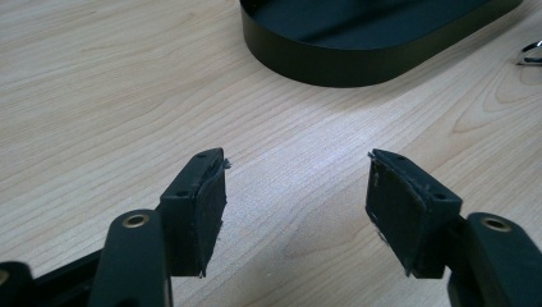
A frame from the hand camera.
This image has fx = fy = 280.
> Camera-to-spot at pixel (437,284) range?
Looking through the camera, the spot at pixel (437,284) is about 120mm away.
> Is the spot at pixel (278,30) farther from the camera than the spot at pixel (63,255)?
yes
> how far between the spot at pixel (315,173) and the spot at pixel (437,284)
The vector from the spot at pixel (315,173) to the spot at pixel (437,284) has a length of 76mm.
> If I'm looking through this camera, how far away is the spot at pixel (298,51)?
Looking through the camera, the spot at pixel (298,51) is about 181mm away.
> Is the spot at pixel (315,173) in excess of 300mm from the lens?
no
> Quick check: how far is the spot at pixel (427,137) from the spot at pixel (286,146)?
The direct distance between the spot at pixel (427,137) and the spot at pixel (286,146) works out to 86mm.
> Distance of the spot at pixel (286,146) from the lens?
The estimated depth of the spot at pixel (286,146) from the camera is 167mm.
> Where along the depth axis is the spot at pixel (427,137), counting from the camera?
The camera sees the spot at pixel (427,137) at a depth of 169mm.
